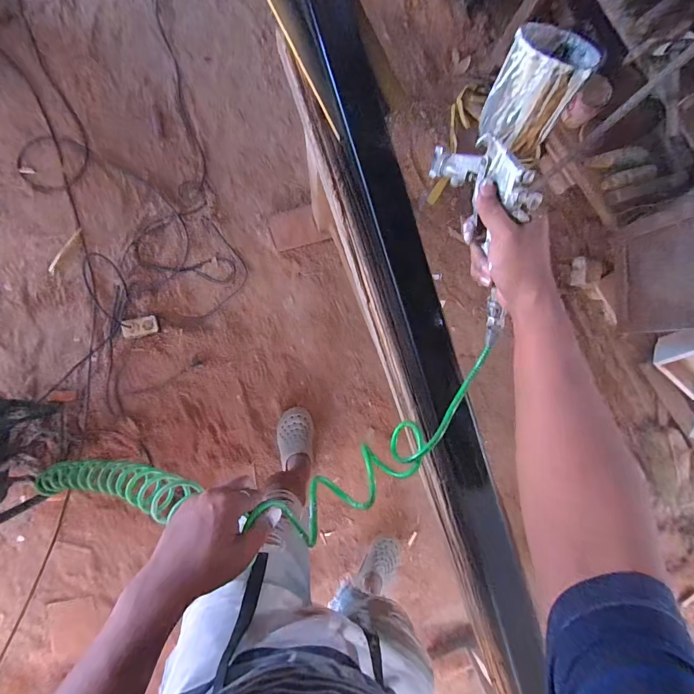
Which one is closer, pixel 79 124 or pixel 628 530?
pixel 628 530

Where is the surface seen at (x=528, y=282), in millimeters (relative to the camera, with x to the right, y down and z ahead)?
(181, -64, 357)

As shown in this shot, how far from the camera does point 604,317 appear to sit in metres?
1.370

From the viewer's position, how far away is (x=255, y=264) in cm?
126.8

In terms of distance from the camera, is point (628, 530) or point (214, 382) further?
point (214, 382)

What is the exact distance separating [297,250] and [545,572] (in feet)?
3.787

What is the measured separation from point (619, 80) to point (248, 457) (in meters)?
1.661

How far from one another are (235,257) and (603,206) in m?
1.320

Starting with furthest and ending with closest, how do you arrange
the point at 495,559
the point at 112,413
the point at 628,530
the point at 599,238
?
1. the point at 599,238
2. the point at 112,413
3. the point at 495,559
4. the point at 628,530

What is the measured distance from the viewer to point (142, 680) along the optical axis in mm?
325

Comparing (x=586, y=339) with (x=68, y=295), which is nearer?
(x=68, y=295)

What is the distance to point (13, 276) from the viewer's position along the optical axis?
116.1cm

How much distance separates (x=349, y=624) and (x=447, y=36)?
5.728 feet

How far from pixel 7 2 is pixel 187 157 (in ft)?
2.321

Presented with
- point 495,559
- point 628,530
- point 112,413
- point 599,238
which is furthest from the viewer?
point 599,238

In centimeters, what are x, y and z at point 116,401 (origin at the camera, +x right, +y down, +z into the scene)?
(-76.2, 17.8, 118.1)

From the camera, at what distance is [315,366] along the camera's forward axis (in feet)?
4.330

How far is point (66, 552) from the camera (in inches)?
47.22

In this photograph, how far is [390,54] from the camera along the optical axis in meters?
1.303

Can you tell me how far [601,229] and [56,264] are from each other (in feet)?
6.196

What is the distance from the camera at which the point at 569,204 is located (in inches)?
53.47

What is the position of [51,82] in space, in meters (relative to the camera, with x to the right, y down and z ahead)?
(-0.970, -0.869, 1.173)

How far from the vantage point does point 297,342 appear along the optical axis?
131.4cm
